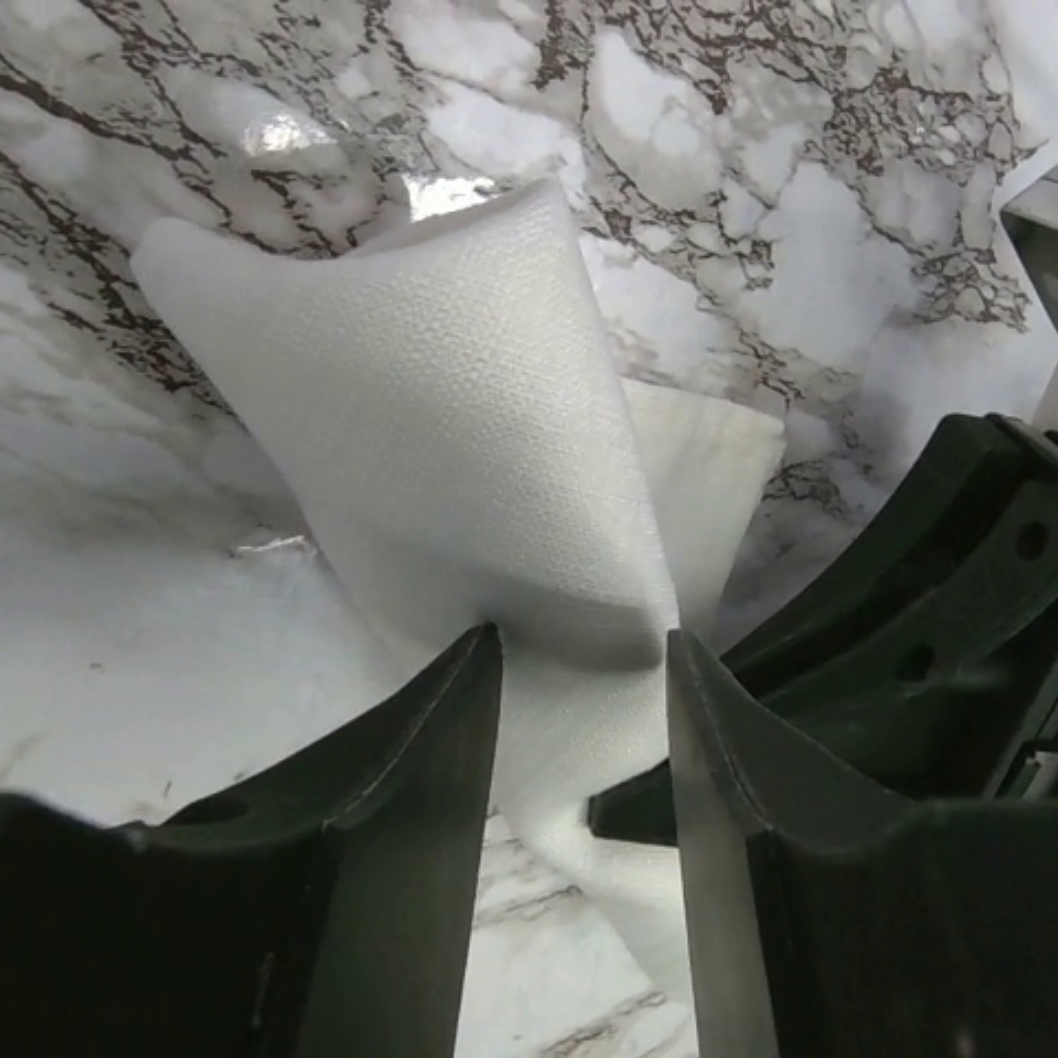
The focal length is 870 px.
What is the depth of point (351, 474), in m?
0.135
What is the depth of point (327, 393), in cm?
12.4
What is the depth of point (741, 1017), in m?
0.068
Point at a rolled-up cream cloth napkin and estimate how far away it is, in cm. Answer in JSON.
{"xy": [424, 380], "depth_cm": 12.2}
